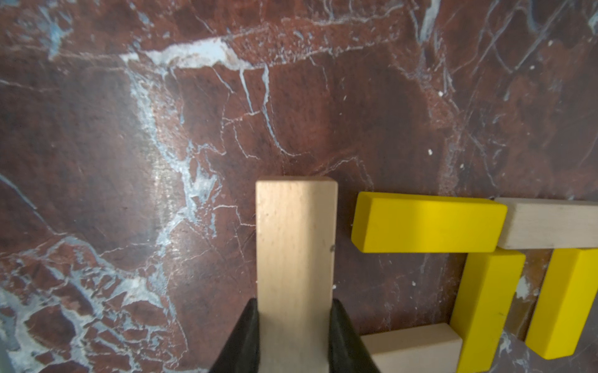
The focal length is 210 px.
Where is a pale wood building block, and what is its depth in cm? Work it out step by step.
Location: (296, 258)
Opposite edges: (256, 274), (333, 274)
Apparent span = 333 - 256 = 77 px
Physical span ~ 2.9 cm
Distance from the camera = focal length * physical span / apparent span = 210 * 2.9 / 77 = 7.9 cm
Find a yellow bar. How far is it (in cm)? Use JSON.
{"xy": [427, 223], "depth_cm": 12.0}
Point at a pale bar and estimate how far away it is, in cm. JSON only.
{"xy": [411, 348], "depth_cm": 14.0}
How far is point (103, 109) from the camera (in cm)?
9.4
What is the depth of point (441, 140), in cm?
12.6
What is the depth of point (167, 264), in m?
0.11
